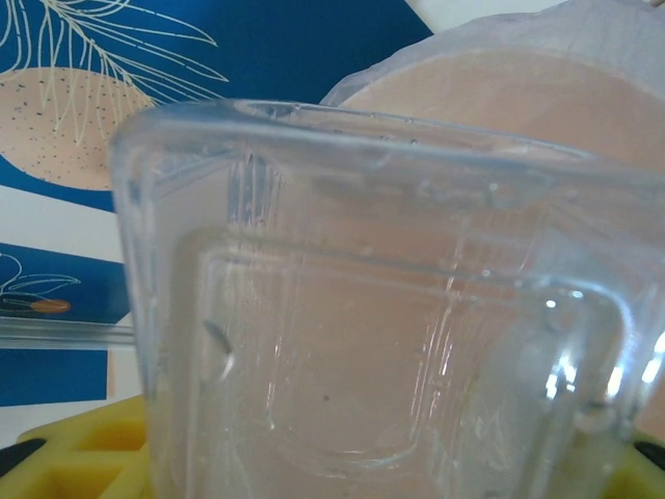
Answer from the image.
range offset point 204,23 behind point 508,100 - 14 cm
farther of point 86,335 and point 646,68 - point 86,335
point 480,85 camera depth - 20 cm
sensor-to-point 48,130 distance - 39 cm
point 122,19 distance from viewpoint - 32 cm
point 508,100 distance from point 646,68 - 7 cm
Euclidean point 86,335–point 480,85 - 85 cm
